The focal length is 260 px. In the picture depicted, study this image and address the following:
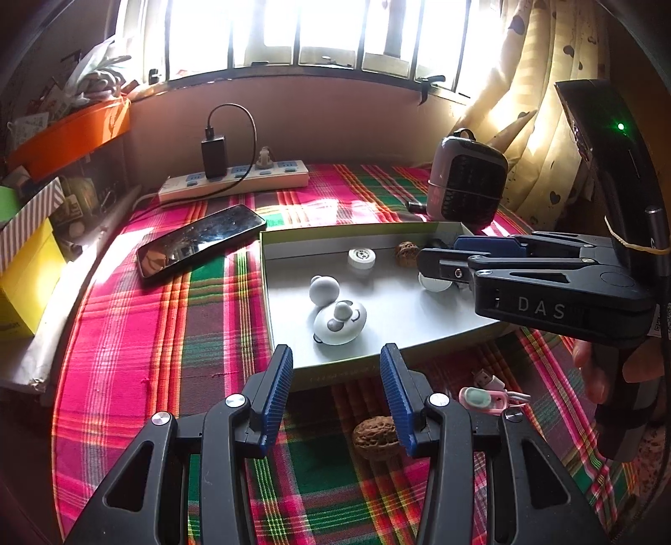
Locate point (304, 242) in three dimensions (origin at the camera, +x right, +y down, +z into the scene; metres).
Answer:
(-0.031, -0.043, 0.256)

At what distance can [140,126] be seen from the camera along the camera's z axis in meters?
0.353

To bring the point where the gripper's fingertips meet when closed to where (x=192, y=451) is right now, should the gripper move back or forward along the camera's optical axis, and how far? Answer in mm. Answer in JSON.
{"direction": "back", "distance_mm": 69}

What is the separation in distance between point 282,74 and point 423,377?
1.880ft

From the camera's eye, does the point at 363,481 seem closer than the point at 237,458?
No

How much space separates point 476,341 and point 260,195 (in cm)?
35.1

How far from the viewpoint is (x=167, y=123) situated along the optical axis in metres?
0.377

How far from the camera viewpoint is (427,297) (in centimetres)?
24.2

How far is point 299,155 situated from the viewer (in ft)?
1.707

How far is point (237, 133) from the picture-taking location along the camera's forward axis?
0.449m

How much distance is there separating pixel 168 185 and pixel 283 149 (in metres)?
0.261

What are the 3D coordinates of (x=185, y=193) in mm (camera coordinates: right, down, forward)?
(-239, -146, 343)

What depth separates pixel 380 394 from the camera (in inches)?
6.71

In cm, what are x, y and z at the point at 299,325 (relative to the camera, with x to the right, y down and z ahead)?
(-2.9, 3.3, 20.6)

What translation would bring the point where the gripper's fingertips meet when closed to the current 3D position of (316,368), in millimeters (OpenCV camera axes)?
(-11, 15, 16)

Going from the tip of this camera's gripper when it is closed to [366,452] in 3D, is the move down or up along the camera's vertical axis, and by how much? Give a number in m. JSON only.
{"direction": "down", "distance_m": 0.062}

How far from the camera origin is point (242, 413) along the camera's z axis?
0.235ft

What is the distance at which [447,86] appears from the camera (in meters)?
0.488

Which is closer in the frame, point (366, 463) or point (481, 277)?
point (481, 277)

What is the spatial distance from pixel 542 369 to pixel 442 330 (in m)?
0.123

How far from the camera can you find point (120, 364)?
0.155 meters

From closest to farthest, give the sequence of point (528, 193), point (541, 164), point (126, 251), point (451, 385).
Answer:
point (451, 385)
point (126, 251)
point (541, 164)
point (528, 193)

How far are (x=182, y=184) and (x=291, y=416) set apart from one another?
393mm

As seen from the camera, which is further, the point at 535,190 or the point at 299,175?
the point at 535,190

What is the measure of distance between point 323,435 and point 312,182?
396 millimetres

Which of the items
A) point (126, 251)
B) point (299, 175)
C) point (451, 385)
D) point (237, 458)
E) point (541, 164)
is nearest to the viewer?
point (237, 458)

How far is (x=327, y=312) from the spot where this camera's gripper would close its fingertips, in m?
0.066
